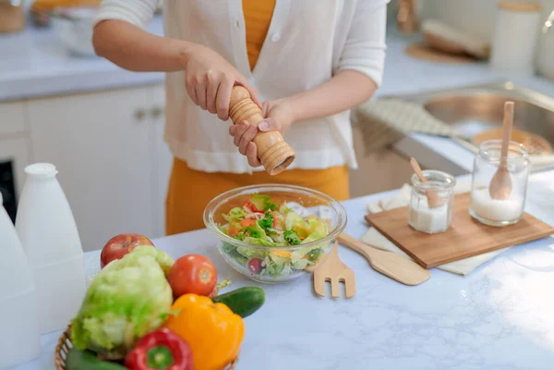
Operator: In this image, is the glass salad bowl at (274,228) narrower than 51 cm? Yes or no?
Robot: Yes.
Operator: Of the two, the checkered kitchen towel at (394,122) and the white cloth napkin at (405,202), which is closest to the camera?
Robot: The white cloth napkin.
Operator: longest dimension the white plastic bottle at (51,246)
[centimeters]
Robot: 23.0 cm.
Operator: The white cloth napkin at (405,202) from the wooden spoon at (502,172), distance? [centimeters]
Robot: 18.2 cm.
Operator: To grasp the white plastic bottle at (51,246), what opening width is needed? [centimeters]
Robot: 7.5 cm.
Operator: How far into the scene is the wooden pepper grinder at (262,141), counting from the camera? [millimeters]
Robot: 1573 mm.
